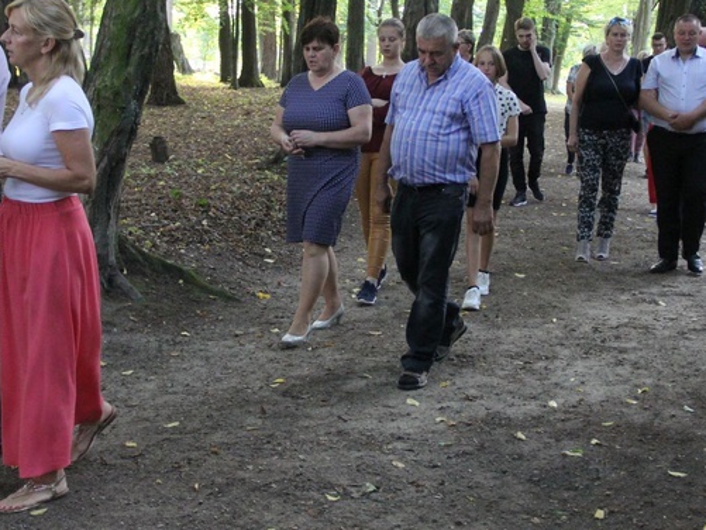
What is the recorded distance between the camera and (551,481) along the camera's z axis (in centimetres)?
483

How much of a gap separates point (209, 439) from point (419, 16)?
11.3 metres

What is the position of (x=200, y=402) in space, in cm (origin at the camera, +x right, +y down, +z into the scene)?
(-88, 79, 602)

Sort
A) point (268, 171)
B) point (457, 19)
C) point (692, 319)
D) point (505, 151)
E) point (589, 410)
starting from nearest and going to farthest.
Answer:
point (589, 410)
point (692, 319)
point (505, 151)
point (268, 171)
point (457, 19)

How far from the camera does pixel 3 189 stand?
454 centimetres

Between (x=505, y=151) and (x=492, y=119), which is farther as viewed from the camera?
(x=505, y=151)

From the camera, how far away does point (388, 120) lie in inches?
268

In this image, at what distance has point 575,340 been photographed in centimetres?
732

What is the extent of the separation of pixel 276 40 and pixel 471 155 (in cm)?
3785

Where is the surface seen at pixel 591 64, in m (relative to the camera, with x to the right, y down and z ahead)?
(2.22, -1.87, 9.69)

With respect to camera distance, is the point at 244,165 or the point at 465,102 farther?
the point at 244,165

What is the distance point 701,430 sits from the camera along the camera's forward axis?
5.46m

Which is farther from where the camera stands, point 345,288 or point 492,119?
point 345,288

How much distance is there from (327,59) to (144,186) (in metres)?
5.83

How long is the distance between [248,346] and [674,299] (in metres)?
3.64

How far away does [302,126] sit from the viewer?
6940mm

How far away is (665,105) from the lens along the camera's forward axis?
30.2 ft

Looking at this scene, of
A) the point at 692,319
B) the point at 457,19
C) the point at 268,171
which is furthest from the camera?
the point at 457,19

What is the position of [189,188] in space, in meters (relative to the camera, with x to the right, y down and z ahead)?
(-1.94, -0.91, 12.36)

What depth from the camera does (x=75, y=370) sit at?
4501mm

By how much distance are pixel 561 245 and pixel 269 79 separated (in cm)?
2745

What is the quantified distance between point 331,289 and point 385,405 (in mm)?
1726

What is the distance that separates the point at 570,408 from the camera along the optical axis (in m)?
5.85
